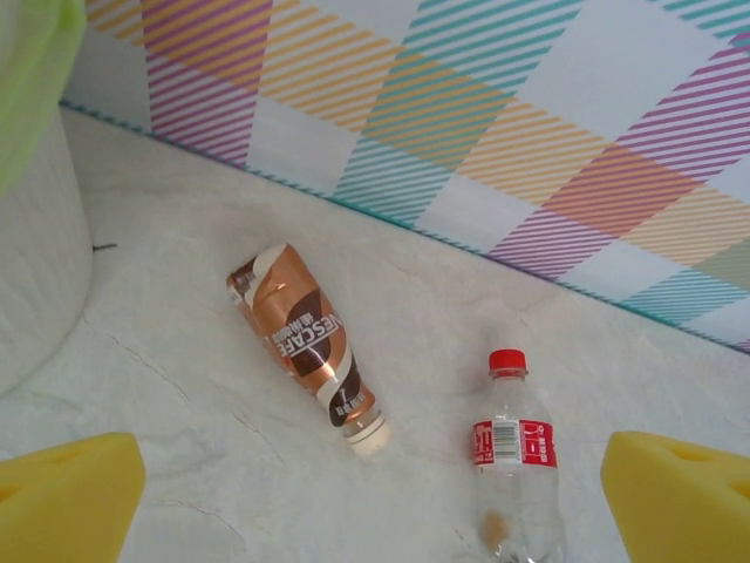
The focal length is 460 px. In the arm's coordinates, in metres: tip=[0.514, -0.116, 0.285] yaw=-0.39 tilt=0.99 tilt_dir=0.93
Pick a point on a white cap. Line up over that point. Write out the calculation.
White cap: at (370, 440)
Going straight down, the gripper lands at: (230, 507)
Error right in the image ≈ 0.089 m
Error up in the image ≈ 0.043 m
Image right, in the arm's axes = (cos(yaw), sin(yaw)) = (cos(-0.39), sin(-0.39)) = (0.925, -0.380)
Image up, in the arm's axes = (-sin(yaw), cos(yaw)) = (0.380, 0.925)
Move = error right · image right + error up · image up = 0.089 · (0.925, -0.380) + 0.043 · (0.380, 0.925) = (0.099, 0.006) m
Target = tip + move = (0.514, -0.116) + (0.099, 0.006) = (0.613, -0.110) m
Length of the move = √(0.099² + 0.006²) = 0.099 m
Lined up before the move (within 0.02 m)? 0.099 ≥ 0.02, so no
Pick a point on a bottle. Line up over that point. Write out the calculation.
Bottle: at (522, 530)
Going straight down, the gripper lands at: (230, 507)
Error right in the image ≈ 0.190 m
Error up in the image ≈ -0.016 m
Image right, in the arm's axes = (cos(yaw), sin(yaw)) = (cos(-0.39), sin(-0.39)) = (0.925, -0.380)
Image up, in the arm's axes = (-sin(yaw), cos(yaw)) = (0.380, 0.925)
Move = error right · image right + error up · image up = 0.190 · (0.925, -0.380) + (-0.016) · (0.380, 0.925) = (0.170, -0.087) m
Target = tip + move = (0.514, -0.116) + (0.170, -0.087) = (0.684, -0.203) m
Length of the move = √(0.170² + (-0.087)²) = 0.191 m
Lined up before the move (within 0.02 m)? 0.191 ≥ 0.02, so no
